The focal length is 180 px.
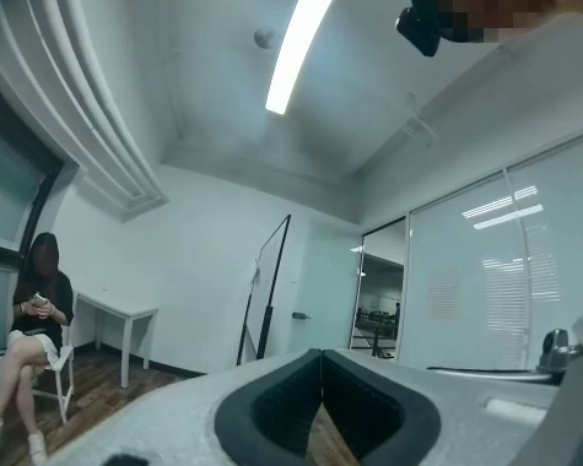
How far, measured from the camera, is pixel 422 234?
165.3 centimetres

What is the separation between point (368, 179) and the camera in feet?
9.943

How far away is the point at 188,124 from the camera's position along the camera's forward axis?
2.625 metres

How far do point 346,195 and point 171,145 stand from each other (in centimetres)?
283.0

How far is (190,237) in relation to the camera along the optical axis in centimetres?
220.2

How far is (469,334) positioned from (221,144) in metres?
3.710

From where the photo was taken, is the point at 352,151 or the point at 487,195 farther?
the point at 352,151

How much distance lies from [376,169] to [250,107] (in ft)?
7.030

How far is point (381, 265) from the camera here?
2.690 meters

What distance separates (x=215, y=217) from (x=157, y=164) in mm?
1207

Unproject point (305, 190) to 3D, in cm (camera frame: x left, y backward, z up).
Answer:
(-19.7, -282.3, 64.8)

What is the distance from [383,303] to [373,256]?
75.7cm

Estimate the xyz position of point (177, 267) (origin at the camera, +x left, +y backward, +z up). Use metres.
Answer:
(1.371, -2.063, -0.380)

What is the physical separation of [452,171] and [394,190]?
0.860 m

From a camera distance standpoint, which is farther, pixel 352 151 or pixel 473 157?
pixel 352 151

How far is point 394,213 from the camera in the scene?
7.318 ft

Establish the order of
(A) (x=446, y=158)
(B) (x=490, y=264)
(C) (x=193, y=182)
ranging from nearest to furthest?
(B) (x=490, y=264) → (A) (x=446, y=158) → (C) (x=193, y=182)

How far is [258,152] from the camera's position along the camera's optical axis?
2835mm

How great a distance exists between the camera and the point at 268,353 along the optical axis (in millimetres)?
1973

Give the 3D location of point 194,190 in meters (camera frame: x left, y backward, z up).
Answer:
(1.286, -2.391, 0.577)

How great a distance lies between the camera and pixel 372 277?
2599 millimetres

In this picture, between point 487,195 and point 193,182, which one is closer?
point 487,195

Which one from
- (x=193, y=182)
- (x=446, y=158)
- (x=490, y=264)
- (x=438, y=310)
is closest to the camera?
(x=490, y=264)
